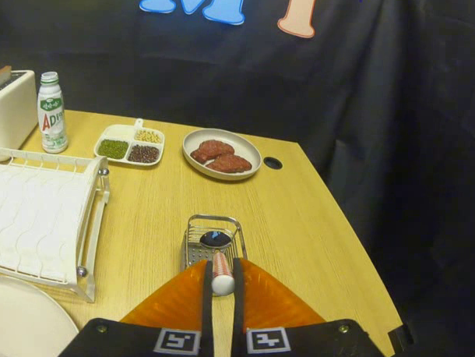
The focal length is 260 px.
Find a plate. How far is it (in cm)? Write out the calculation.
Pixel: (202, 135)
Opposite edges: (182, 141), (259, 167)
Size in the image = sqrt((259 - 182)^2 + (167 - 141)^2) = 81 px
Actual size: about 20.4 cm
Distance = focal length * actual size / size in the image = 260 * 20.4 / 81 = 65.5 cm
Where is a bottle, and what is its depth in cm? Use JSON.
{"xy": [50, 93], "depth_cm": 39.6}
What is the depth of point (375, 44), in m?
0.821
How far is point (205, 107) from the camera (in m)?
0.913
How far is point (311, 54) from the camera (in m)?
0.873
